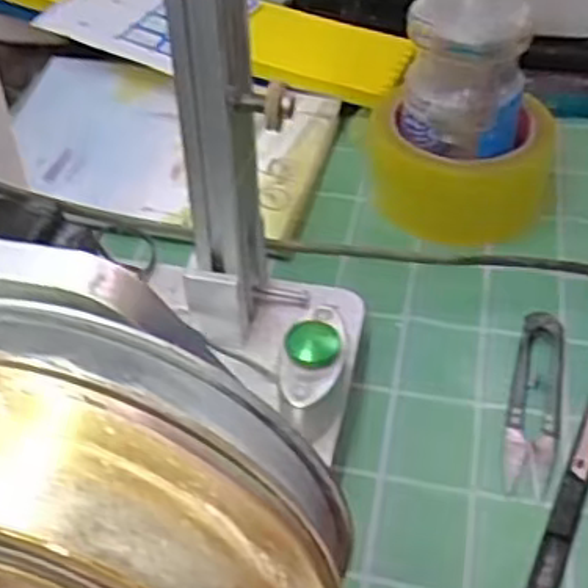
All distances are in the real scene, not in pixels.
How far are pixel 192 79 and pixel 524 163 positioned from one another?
215mm

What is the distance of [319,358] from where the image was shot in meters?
0.361

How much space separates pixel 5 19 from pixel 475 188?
391mm

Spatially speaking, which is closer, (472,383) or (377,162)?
(472,383)

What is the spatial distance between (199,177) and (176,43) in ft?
0.201

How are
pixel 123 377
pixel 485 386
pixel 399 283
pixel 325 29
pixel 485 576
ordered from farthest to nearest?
pixel 325 29, pixel 399 283, pixel 485 386, pixel 485 576, pixel 123 377

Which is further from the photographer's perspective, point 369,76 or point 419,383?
point 369,76

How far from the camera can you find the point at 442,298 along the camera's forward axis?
0.457m

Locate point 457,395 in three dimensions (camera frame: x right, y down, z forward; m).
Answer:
(0.076, 0.047, 0.414)

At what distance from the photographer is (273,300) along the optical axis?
1.407ft

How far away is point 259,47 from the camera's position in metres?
0.641

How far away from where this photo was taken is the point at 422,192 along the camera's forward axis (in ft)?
1.533

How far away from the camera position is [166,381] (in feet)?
0.540

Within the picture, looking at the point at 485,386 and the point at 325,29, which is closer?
the point at 485,386

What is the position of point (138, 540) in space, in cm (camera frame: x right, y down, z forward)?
(-2.7, 4.3, 15.5)

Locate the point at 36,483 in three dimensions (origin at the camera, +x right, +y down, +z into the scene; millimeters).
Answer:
(-45, 34, 155)

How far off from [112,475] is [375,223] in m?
0.356

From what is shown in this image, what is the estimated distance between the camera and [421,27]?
1.444 feet

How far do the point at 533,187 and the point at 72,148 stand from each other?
0.275 meters

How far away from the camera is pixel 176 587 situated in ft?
0.512

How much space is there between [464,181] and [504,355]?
0.092 metres

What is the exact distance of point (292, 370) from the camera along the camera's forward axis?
0.364 meters

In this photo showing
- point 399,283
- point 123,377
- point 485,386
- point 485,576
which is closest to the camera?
point 123,377
